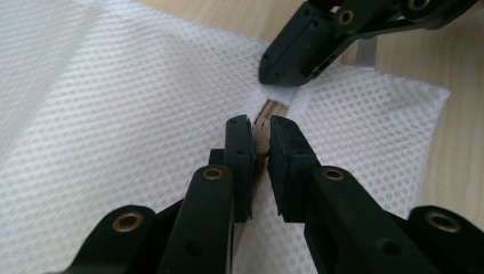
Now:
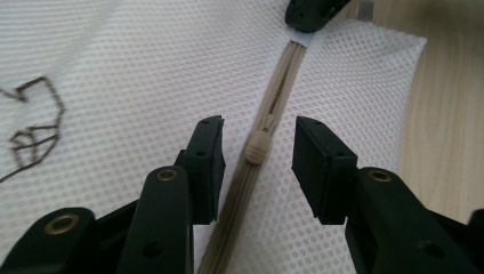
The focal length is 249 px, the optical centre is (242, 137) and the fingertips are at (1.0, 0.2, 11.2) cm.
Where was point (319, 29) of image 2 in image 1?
[304, 83]
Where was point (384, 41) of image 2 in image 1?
[391, 92]
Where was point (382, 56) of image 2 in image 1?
[389, 112]
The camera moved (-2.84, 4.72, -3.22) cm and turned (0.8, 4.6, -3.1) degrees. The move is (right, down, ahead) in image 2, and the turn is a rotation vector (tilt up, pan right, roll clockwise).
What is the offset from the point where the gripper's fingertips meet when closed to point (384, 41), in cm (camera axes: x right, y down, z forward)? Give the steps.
Same point in image 1: (391, 92)
Lens distortion: small
With the camera's turn undone = (391, 92) rotated by (-0.8, -4.6, 3.1) degrees = (367, 105)
Disparity in y = 105 - 41 = 64 px
Pixels from centre = 105 - 137 = -32 px
Depth = (focal length * move down - pixels from centre * move ahead) / disparity = (249 * 4.72 - (-32) * (-3.22)) / 64 = (1175.28 - 103.04) / 64 = 1072.24 / 64 = 16.8 cm
Right of the camera: about 9.7 cm
Down from the camera: about -6.6 cm
From the fingertips = (right, down, depth) - fingertips = (9.7, -6.6, 16.8) - (1.0, 0.2, 11.2) = (8.7, -6.8, 5.6) cm
Would closing now pinch that exact spot? no
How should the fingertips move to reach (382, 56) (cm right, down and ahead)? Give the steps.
Same point in image 1: (389, 112)
Lens distortion: small
With the camera's turn undone = (389, 112) rotated by (-0.8, -4.6, 3.1) degrees = (364, 124)
Disparity in y = 124 - 56 = 68 px
Pixels from centre = 124 - 137 = -13 px
Depth = (focal length * move down - pixels from centre * move ahead) / disparity = (249 * 4.72 - (-13) * (-3.22)) / 68 = (1175.28 - 41.86) / 68 = 1133.42 / 68 = 16.7 cm
Right of the camera: about 9.5 cm
Down from the camera: about -5.5 cm
From the fingertips = (right, down, depth) - fingertips = (9.5, -5.5, 16.7) - (1.0, 0.2, 11.2) = (8.5, -5.7, 5.5) cm
Would closing now pinch that exact spot? no
